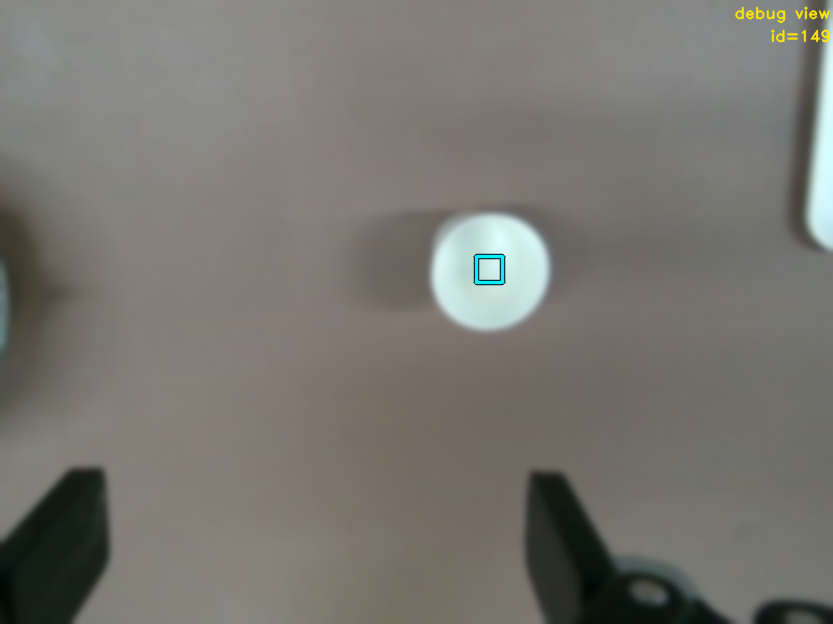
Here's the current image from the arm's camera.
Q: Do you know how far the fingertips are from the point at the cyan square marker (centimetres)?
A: 39.9 centimetres
